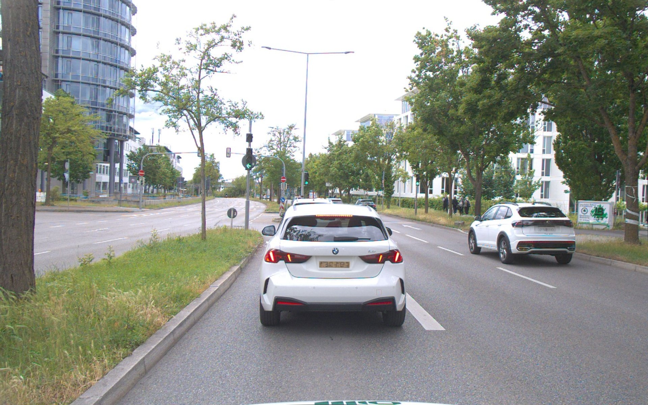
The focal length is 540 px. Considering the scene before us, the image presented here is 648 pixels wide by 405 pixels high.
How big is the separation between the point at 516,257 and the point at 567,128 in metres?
21.4

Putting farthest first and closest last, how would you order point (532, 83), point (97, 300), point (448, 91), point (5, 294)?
1. point (448, 91)
2. point (532, 83)
3. point (97, 300)
4. point (5, 294)

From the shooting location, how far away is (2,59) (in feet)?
19.2

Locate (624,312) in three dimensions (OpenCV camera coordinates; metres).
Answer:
(4.19, 1.53, 7.74)

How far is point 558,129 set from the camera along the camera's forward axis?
33.3 metres

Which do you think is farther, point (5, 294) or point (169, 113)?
point (169, 113)

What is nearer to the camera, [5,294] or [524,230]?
[5,294]

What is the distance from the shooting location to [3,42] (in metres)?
5.88

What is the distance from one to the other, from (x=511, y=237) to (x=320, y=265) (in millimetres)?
8807

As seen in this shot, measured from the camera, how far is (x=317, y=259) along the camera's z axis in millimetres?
6026

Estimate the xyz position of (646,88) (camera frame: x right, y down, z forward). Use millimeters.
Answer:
(10423, -3482, 17924)

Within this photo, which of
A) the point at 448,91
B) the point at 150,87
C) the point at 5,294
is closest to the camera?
the point at 5,294

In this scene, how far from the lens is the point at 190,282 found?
8526mm

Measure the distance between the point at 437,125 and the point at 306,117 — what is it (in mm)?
10264

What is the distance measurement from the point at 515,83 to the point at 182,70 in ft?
40.5

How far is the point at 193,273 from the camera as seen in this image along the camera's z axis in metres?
9.75

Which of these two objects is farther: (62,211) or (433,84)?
(62,211)

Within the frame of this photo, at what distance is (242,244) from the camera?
14.8 metres

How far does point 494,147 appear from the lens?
31.4 metres

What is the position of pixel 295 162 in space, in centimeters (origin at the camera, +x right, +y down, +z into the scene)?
(-403, -419, 6562)

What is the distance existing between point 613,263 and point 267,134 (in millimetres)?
66998

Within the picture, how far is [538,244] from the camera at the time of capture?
12.7 m

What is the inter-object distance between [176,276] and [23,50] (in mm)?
4091
